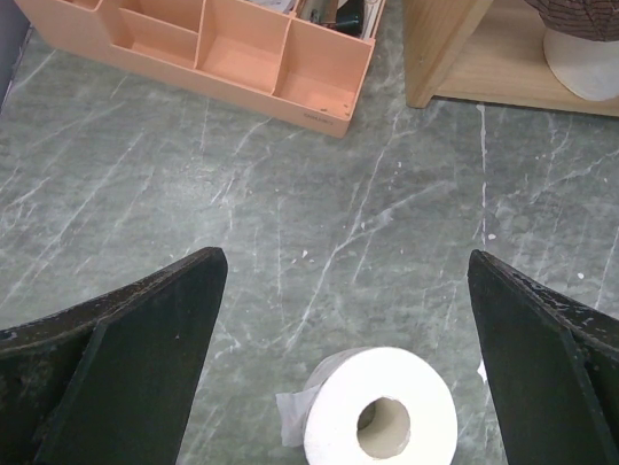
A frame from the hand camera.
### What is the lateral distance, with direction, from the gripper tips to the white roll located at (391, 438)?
Estimate: 1.9cm to the right.

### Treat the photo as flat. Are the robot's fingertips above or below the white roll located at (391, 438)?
The robot's fingertips appear above the white roll located at (391, 438) in the photo.

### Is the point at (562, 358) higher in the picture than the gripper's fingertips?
No.

